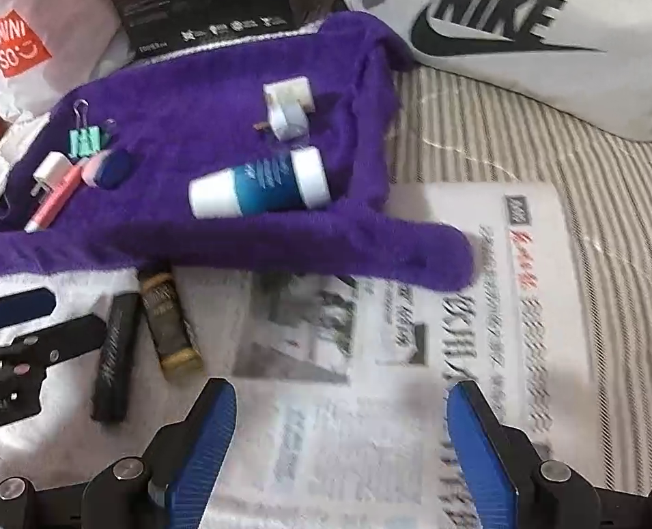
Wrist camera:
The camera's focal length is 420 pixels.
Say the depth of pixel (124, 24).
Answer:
405 millimetres
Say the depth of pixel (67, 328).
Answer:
172 millimetres
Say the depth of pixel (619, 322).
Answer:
177 millimetres
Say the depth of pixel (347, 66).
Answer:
310 millimetres
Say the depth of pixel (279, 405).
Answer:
191 millimetres
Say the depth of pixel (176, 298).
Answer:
227 millimetres
